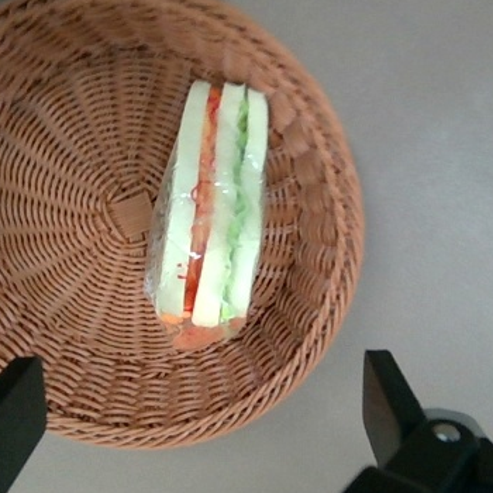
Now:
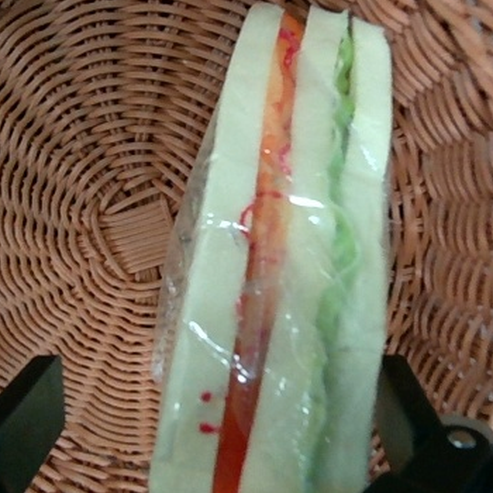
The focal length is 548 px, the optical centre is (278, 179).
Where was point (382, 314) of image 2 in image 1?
[258, 233]
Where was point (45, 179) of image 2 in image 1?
[72, 184]
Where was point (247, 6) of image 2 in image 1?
[190, 81]
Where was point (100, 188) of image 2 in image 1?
[107, 187]
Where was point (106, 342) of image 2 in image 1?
[111, 283]
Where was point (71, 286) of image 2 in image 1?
[89, 249]
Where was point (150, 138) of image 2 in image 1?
[137, 157]
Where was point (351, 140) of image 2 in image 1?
[245, 154]
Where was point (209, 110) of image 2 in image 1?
[171, 140]
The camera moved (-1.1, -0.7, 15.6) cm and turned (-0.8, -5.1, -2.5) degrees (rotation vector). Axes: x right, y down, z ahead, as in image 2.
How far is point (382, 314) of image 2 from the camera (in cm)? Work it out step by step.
In image 1: (258, 233)
Lens distortion: small
Without the rotation = (258, 233) rotated by (0.8, 5.1, 2.5) degrees = (305, 225)
Shift in y = 225 - 314 = -89 px
Pixels from centre = 225 - 179 = 46 px
Depth = (focal length * move down - pixels from centre * move ahead) / shift = (548 * (-0.7) - 46 * 15.6) / (-89) = (-383.6 - 717.6) / (-89) = -1101.2 / (-89) = 12.4 cm
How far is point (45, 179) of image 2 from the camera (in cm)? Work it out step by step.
In image 1: (72, 184)
Lens distortion: small
Without the rotation = (72, 184) rotated by (0.8, 5.1, 2.5) degrees = (126, 169)
Shift in x = 126 - 45 = 81 px
Pixels from centre = 126 - 278 = -152 px
Depth = (focal length * move right - pixels from centre * move ahead) / shift = (548 * (-1.1) - (-152) * 15.6) / 81 = (-602.8 - (-2371.2)) / 81 = 1768.4 / 81 = 21.8 cm
